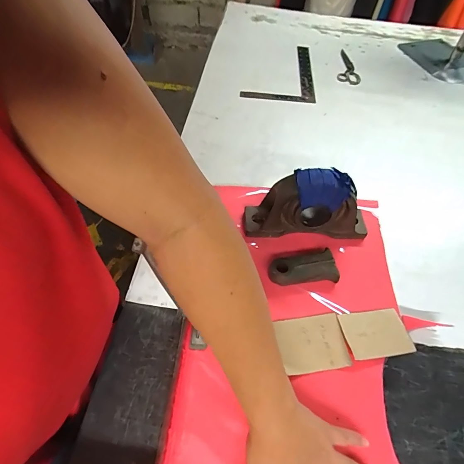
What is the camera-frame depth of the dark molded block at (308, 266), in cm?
51.5
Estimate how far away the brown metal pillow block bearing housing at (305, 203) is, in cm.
53.0
